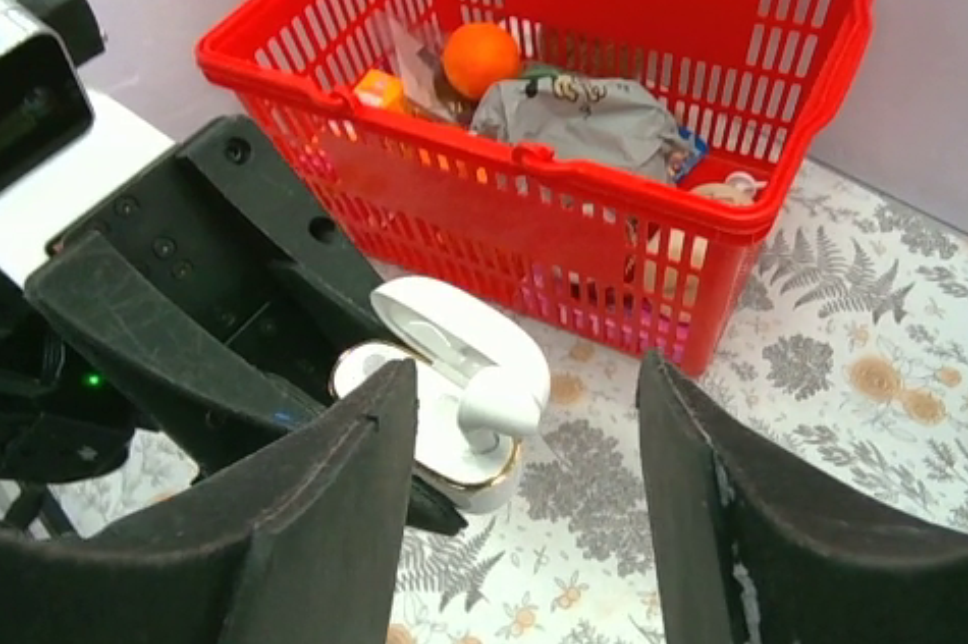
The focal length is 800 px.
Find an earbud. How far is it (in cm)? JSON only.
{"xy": [500, 406], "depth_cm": 18.2}
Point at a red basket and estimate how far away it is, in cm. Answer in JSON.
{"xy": [734, 15], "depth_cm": 69.1}
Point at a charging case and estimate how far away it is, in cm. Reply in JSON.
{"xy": [455, 335], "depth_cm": 19.0}
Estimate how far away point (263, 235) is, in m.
0.225
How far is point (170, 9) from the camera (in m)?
0.738
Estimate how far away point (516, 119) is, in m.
0.628
